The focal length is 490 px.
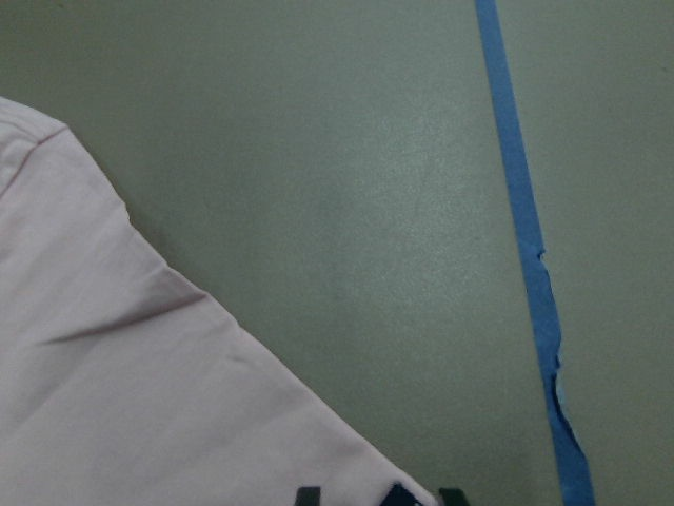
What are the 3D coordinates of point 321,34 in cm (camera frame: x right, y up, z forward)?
(-0.8, 10.5, 23.7)

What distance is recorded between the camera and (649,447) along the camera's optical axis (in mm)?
159

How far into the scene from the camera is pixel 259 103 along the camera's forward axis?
220mm

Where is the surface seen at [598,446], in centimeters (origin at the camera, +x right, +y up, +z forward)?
(8.5, -6.4, 15.9)

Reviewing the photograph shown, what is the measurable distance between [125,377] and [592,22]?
0.854 ft

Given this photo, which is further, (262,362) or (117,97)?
(117,97)

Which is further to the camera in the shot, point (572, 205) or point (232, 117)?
point (232, 117)

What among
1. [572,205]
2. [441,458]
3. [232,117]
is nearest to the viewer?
[441,458]

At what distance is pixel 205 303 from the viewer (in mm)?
182

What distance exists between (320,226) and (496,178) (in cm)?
7.6

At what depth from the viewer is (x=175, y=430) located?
16.4cm

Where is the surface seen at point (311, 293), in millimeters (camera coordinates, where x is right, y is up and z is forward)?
(-10, -16, 183)

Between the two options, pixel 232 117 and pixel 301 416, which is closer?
pixel 301 416

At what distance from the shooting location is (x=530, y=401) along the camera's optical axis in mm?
166

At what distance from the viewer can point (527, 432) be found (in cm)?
16.2

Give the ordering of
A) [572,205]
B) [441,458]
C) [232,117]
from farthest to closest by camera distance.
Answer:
[232,117] → [572,205] → [441,458]

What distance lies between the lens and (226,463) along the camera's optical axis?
0.523 ft

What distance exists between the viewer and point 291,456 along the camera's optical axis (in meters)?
0.160

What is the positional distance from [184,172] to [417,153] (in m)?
0.099

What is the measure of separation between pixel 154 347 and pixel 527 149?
0.554 feet

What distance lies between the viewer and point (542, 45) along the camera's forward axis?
0.231 m

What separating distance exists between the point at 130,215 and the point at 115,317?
0.043m

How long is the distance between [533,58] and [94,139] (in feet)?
0.667
